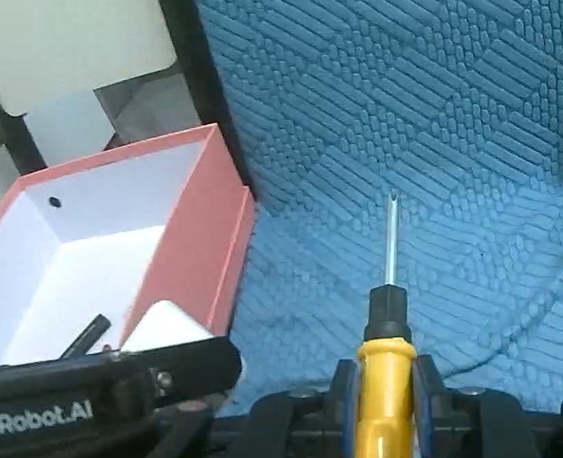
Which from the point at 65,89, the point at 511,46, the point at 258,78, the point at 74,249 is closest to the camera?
the point at 511,46

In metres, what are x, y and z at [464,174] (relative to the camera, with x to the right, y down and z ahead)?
(0.185, -0.057, 0.486)

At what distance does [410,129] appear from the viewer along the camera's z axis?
1.564 feet

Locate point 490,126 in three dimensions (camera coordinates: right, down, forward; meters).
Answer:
(0.202, -0.103, 0.457)

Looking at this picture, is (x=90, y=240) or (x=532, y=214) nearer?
(x=532, y=214)

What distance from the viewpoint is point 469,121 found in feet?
1.50

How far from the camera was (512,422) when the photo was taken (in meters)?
0.08

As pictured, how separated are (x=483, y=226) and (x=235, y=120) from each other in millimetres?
268

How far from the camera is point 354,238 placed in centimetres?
49.5

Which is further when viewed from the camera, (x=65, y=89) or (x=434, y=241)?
(x=65, y=89)

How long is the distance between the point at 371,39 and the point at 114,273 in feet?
1.27

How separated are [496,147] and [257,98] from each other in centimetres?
24.4

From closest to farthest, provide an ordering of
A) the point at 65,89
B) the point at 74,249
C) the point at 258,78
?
the point at 258,78
the point at 65,89
the point at 74,249

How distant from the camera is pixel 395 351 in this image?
13.1 cm

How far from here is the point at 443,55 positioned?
0.43 meters

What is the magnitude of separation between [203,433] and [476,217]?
42.5 centimetres

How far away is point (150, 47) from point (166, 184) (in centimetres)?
15.4

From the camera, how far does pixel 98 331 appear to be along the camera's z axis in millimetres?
494

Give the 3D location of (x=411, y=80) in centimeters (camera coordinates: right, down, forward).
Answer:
(11.9, -14.2, 44.9)

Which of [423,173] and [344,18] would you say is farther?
[423,173]

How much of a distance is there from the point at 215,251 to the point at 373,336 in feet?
1.11

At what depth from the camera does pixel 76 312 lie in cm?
55.3

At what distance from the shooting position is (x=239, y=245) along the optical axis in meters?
0.51
